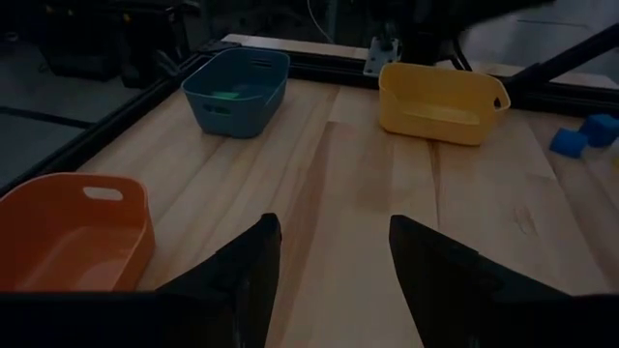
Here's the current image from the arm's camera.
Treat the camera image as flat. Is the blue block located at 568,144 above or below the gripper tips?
above
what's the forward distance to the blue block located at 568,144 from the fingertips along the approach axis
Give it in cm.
27.7
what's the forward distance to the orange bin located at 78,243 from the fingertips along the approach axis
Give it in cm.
12.8
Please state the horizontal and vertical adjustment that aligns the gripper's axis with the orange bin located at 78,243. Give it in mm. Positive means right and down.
[-206, 85]
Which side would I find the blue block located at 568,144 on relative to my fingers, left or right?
right
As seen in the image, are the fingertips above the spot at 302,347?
yes
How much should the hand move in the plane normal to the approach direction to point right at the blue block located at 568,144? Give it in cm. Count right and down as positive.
[30.4, 3.7]
